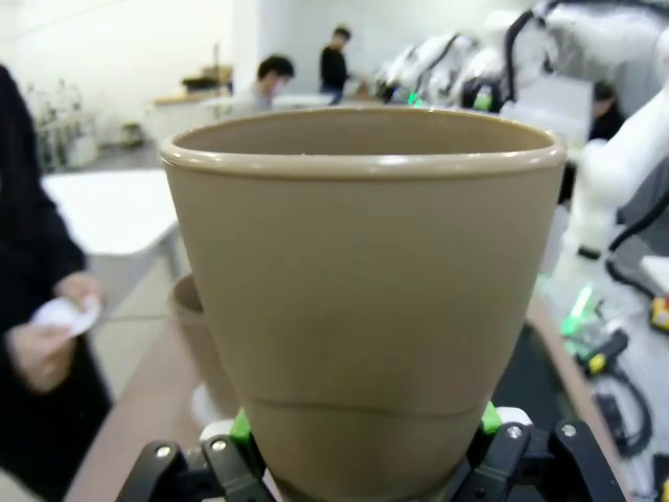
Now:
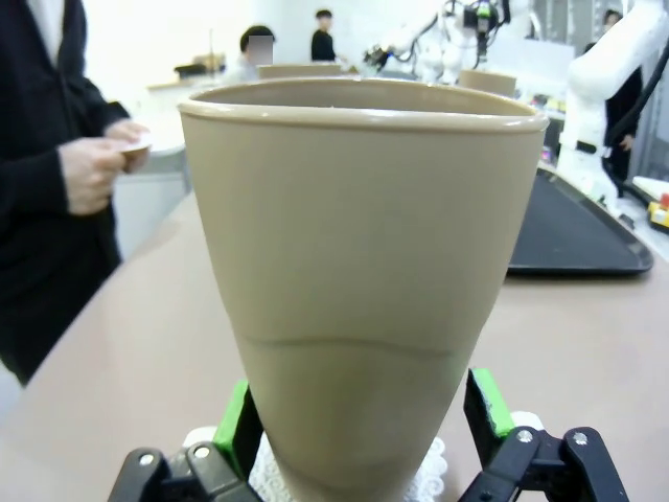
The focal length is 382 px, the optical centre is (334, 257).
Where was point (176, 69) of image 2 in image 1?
[183, 82]
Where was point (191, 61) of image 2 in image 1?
[198, 73]
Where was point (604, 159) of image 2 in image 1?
[608, 262]
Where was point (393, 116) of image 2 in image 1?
moved
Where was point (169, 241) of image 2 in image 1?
[114, 449]
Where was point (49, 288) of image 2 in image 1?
[26, 440]
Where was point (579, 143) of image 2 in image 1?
[582, 247]
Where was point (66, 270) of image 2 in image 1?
[38, 425]
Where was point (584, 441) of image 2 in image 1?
on the gripper
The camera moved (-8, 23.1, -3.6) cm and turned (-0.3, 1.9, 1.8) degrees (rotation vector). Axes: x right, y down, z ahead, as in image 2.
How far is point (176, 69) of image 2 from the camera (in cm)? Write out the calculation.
In image 1: (183, 82)
Lens distortion: too large to triangulate
Depth ≈ 388.6 cm
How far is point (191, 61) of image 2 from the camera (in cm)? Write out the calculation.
In image 1: (198, 73)
Lens distortion: too large to triangulate
Depth ≈ 387.2 cm
